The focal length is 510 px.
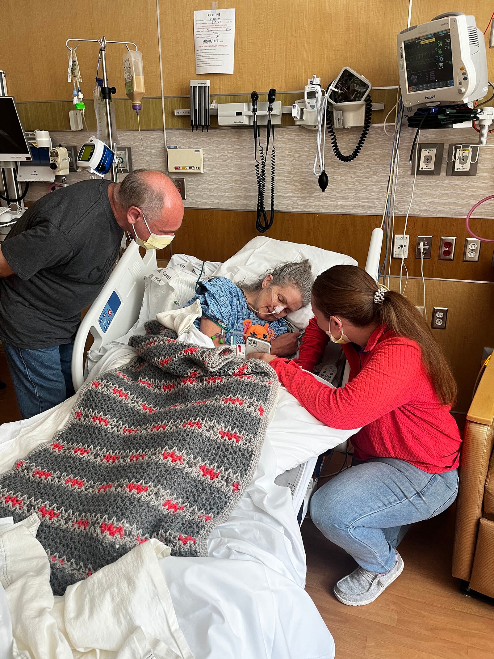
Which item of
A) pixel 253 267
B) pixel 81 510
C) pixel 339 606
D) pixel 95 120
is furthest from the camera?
pixel 95 120

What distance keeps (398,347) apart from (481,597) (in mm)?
991

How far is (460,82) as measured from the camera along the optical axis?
2.09m

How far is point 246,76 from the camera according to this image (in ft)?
9.18

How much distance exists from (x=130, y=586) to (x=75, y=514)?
1.07ft

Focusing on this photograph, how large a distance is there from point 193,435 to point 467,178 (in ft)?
6.64

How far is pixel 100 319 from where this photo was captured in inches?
79.8

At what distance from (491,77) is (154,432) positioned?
2.27 metres

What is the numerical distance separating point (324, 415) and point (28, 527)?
0.85 m

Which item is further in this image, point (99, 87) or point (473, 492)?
point (99, 87)

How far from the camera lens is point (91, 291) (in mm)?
2104

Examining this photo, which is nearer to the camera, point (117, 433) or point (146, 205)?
point (117, 433)

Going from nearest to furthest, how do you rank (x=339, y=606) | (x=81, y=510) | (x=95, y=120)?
(x=81, y=510) < (x=339, y=606) < (x=95, y=120)

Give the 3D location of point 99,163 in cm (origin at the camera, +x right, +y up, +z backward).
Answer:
(-75, 84, -258)

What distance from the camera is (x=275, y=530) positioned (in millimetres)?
1301

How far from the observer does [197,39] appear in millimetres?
2816

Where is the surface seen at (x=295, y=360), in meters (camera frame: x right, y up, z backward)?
(0.18, -0.12, -1.96)

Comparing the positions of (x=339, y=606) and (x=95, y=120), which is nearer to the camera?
(x=339, y=606)

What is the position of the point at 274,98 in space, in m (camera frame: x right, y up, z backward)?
(0.15, 1.24, -2.74)

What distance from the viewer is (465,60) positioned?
2.06 metres

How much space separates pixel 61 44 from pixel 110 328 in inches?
84.4

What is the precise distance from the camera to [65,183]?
342cm

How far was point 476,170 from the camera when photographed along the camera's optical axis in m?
2.52
